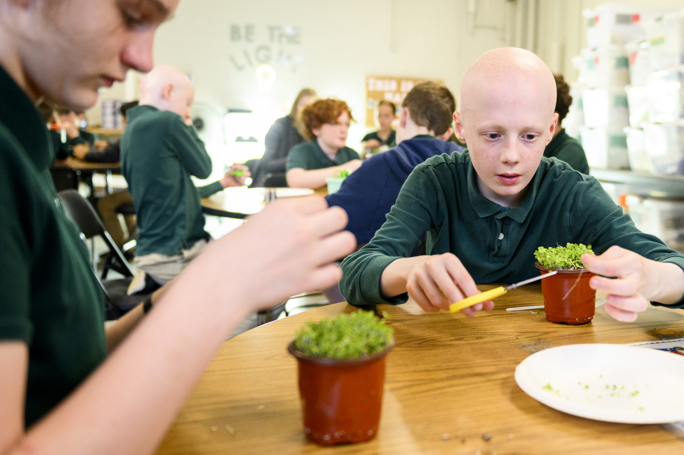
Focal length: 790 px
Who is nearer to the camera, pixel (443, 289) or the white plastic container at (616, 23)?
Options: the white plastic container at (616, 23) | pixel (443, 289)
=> pixel (443, 289)
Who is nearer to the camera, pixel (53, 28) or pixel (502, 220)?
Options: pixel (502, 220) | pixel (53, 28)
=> pixel (53, 28)
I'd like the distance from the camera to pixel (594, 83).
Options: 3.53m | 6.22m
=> 3.53m
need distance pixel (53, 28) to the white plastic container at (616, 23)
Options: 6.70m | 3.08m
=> 3.08m
